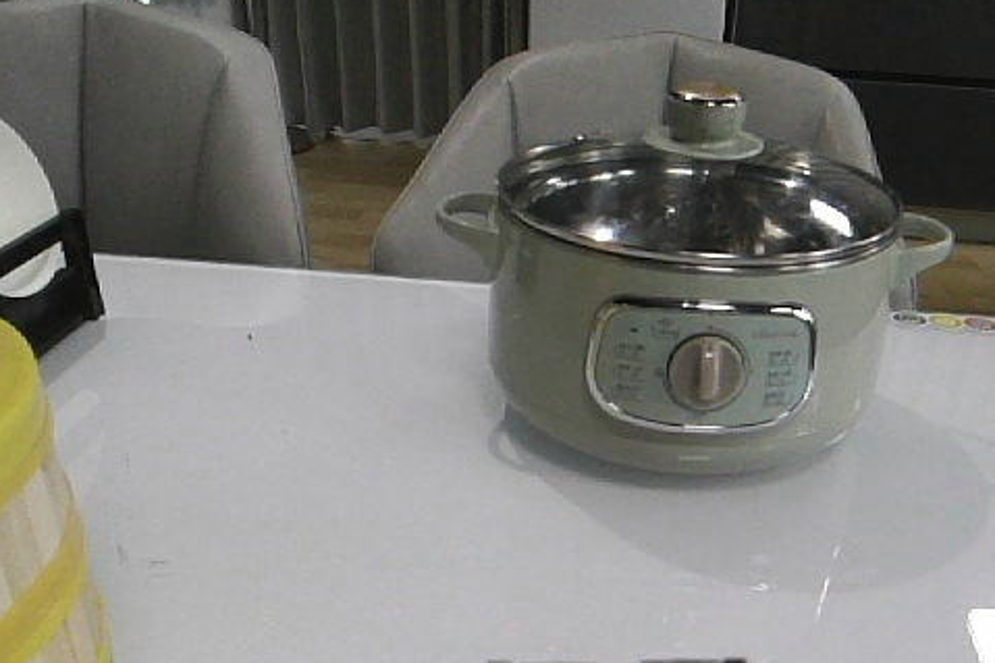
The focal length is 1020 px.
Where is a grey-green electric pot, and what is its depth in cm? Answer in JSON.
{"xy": [698, 273], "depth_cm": 50.6}
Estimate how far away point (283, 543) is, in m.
0.521
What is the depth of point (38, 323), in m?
0.674
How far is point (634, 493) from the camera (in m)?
0.577
